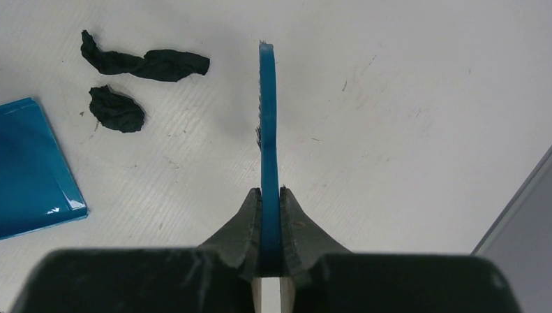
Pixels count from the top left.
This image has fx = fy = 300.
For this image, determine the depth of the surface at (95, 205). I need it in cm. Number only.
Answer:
31.7
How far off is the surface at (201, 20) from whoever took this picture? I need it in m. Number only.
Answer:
0.302
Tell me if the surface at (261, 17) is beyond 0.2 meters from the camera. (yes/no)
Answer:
yes
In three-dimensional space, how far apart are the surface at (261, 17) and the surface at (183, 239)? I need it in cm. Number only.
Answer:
25.5
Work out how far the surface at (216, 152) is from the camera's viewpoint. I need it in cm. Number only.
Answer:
32.9
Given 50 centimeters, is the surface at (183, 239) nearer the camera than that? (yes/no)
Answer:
yes
